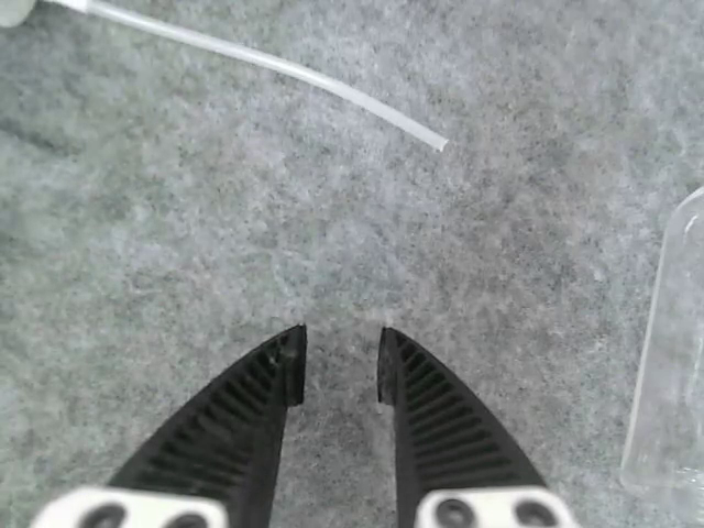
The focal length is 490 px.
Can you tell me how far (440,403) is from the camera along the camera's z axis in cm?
10.4

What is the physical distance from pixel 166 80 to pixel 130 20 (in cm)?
1.9

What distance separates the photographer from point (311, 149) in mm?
142

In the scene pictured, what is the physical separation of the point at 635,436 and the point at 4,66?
210 mm

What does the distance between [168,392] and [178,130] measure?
70 mm

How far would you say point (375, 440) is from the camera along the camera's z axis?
140 mm

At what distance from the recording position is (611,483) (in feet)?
0.51

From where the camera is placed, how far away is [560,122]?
0.520 feet

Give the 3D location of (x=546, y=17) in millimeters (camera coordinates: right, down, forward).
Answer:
(59, -80, 160)

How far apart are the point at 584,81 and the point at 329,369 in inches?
4.81

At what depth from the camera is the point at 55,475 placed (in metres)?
0.12

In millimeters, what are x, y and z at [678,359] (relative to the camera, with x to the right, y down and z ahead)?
(104, 31, 163)

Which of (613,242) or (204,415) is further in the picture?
(613,242)

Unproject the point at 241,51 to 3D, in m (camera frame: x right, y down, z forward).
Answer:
(-0.034, -0.060, 0.140)

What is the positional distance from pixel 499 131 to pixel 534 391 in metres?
0.08

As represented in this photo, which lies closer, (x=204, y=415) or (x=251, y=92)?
(x=204, y=415)

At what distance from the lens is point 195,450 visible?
0.08 meters

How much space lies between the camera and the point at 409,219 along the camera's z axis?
0.480 ft

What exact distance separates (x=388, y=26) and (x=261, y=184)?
0.06m

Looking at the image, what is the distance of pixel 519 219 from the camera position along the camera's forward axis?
0.15m
